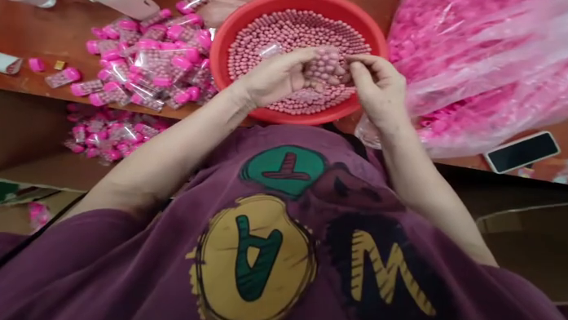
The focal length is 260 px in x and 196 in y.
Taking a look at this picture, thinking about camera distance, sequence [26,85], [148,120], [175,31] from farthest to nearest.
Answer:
1. [148,120]
2. [26,85]
3. [175,31]

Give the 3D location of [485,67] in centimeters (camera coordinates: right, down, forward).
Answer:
(33.1, -19.8, 39.9)

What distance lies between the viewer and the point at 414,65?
0.473 m

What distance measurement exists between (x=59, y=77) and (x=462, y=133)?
2.990ft

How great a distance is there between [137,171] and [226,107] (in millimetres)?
136

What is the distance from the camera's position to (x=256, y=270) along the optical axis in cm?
18.4

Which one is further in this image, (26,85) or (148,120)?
(148,120)

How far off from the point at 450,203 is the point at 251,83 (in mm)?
302

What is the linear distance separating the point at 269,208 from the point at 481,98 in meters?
0.535

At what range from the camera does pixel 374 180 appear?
35.1cm

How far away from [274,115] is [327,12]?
0.289m

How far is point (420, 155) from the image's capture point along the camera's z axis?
0.338 metres

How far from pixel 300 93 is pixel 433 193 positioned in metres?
0.329

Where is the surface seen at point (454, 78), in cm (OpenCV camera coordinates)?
(29.6, -18.4, 42.7)

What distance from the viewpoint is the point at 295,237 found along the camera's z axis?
20.9cm

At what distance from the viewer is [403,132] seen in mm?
328

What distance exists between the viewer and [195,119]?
11.87 inches

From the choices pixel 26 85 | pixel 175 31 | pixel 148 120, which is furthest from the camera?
pixel 148 120

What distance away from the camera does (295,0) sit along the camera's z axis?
391mm

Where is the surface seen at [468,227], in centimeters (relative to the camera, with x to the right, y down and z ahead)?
(21.2, 9.5, 34.9)

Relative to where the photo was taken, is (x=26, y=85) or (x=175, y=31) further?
(x=26, y=85)

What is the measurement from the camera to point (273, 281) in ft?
0.589
